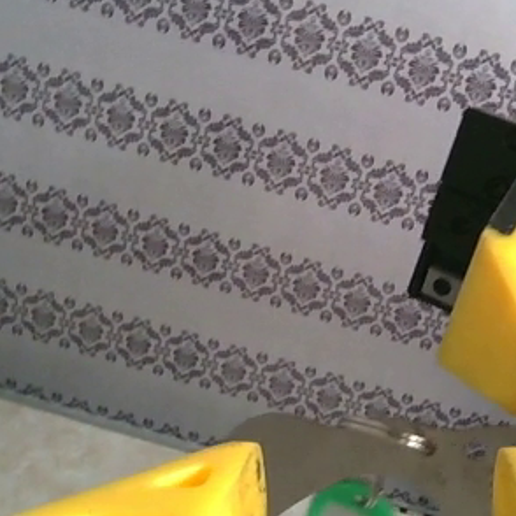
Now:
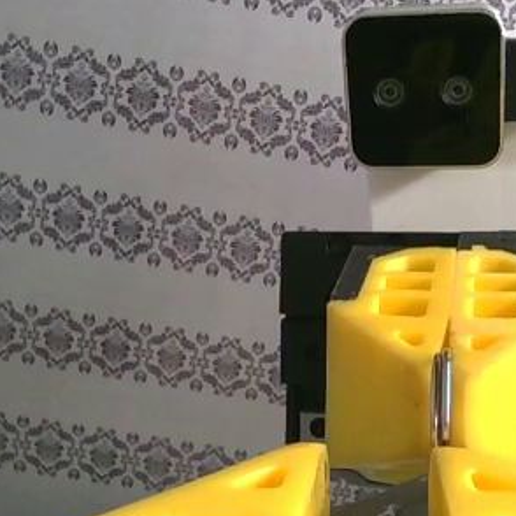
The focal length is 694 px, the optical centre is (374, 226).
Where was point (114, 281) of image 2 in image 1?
[210, 196]
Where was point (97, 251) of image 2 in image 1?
[197, 166]
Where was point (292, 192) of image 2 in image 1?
[384, 126]
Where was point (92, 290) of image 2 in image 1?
[189, 202]
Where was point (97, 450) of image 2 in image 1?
[180, 350]
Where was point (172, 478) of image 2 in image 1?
[246, 385]
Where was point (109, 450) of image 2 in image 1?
[191, 352]
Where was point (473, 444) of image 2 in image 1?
moved
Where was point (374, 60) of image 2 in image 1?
moved
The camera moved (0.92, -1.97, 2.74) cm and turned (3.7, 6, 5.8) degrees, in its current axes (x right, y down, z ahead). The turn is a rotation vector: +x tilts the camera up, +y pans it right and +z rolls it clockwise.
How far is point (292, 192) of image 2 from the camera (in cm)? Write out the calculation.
Same point in image 1: (384, 126)
Lens distortion: small
Without the rotation = (384, 126) rotated by (-3.7, -6, -5.8) degrees = (304, 174)
Shift in y = 174 − 192 = -18 px
Pixels from centre = 174 − 226 = -52 px
Depth = (focal length × move down − pixels from centre × move ahead) ÷ shift = (694 × (-1.97) − (-52) × 2.74) ÷ (-18) = (-1367.18 − (-142.48)) ÷ (-18) = -1224.7 ÷ (-18) = 68.0 cm
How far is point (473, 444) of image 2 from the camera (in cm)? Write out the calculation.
Same point in image 1: it moved, so can't triangulate
Depth ≈ 11.2 cm
